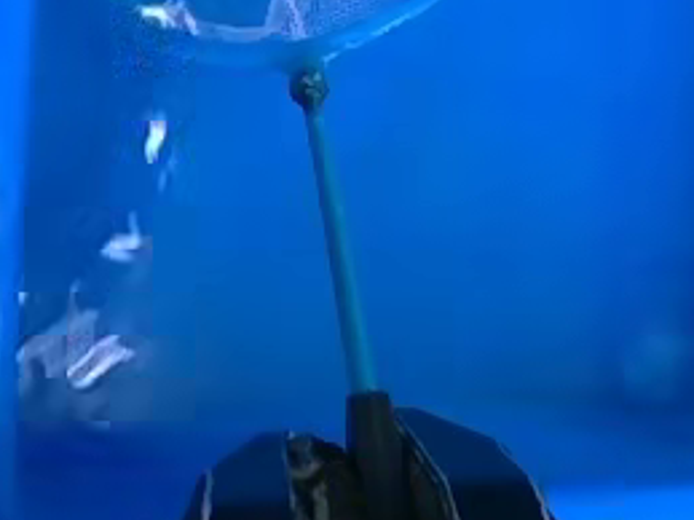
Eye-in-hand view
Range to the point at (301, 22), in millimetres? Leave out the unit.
163
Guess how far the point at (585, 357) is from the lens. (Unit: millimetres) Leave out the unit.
223
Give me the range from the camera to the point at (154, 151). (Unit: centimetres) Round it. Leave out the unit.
17
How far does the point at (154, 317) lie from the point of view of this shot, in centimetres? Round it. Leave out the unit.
17
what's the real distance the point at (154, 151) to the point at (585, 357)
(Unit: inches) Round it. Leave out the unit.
4
